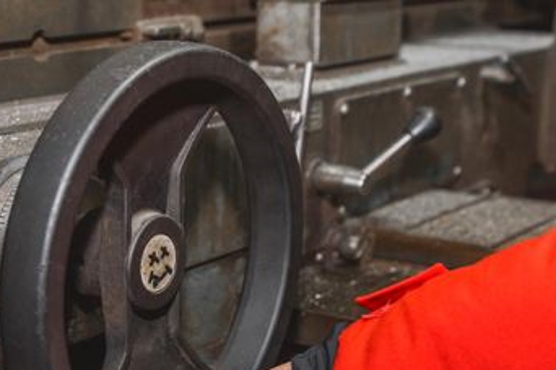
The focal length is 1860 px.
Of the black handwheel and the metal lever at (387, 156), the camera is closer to the black handwheel.
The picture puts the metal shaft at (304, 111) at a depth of 1.34 m.
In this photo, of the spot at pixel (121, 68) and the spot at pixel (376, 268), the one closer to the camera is the spot at pixel (121, 68).
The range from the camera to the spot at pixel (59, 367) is 1.02 m.
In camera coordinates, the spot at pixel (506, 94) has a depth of 1.66 m.
